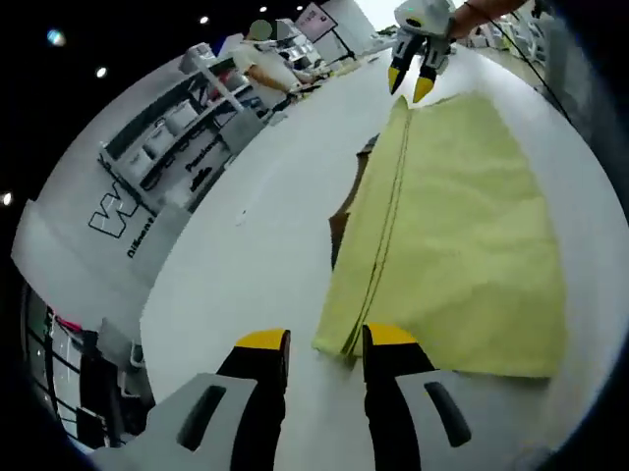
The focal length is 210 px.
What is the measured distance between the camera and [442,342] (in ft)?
0.322

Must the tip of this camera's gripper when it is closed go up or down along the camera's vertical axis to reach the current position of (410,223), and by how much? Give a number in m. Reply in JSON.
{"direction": "up", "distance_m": 0.061}

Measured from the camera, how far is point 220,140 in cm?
251.9

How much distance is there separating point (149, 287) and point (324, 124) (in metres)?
1.010

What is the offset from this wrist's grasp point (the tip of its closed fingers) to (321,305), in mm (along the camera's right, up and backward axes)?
(5, -10, -48)

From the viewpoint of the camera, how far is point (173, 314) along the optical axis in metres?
0.361

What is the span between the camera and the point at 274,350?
0.082m

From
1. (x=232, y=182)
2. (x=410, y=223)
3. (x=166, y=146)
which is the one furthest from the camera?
(x=166, y=146)

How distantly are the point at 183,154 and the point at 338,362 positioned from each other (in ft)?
9.476

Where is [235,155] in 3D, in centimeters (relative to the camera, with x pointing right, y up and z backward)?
(-88.8, 84.4, -196.8)

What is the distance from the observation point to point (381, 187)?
8.11 inches

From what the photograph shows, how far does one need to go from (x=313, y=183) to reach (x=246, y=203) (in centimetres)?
19.5

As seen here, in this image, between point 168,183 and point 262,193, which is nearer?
point 262,193

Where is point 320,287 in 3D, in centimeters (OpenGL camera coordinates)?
(0.1, -4.8, -18.5)

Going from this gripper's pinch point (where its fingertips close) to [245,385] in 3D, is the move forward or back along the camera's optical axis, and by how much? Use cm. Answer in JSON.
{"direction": "back", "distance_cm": 6.8}

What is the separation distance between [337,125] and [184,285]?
0.510 metres

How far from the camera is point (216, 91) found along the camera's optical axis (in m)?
1.987

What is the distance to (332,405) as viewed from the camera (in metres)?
0.111

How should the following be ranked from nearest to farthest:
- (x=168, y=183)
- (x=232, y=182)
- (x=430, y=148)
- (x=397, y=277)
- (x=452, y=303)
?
1. (x=452, y=303)
2. (x=397, y=277)
3. (x=430, y=148)
4. (x=232, y=182)
5. (x=168, y=183)

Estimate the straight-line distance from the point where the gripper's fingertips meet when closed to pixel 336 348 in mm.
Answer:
36

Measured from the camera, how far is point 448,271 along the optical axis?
0.123 metres

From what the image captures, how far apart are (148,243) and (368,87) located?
3.758ft

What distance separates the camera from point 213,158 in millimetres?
2450

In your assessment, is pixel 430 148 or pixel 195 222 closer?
pixel 430 148

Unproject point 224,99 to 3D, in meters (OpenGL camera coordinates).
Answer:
(-1.095, 1.569, -1.852)

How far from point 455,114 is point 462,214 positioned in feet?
0.582
